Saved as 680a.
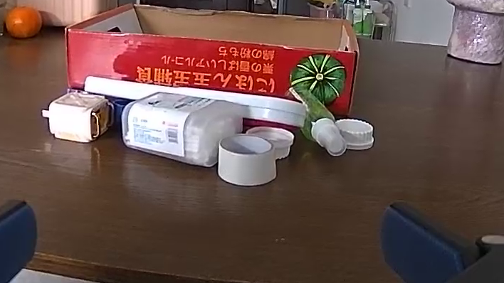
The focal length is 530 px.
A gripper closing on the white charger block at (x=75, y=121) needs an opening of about 6.0cm.
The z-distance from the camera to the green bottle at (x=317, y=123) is 46.2cm.
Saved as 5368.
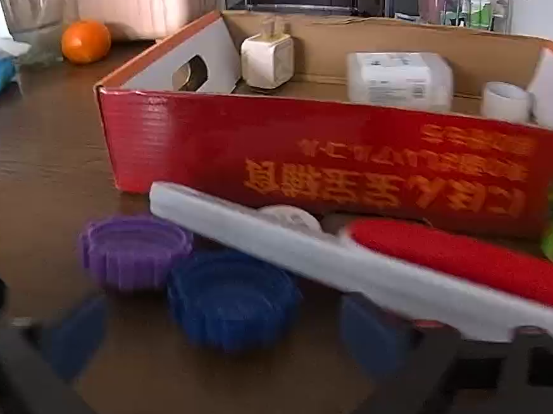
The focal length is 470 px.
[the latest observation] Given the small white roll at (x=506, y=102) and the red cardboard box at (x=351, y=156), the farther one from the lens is the small white roll.
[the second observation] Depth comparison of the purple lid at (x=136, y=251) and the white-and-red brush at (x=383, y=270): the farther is the purple lid.
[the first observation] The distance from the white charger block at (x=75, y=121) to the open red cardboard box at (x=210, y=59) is 17.1cm.
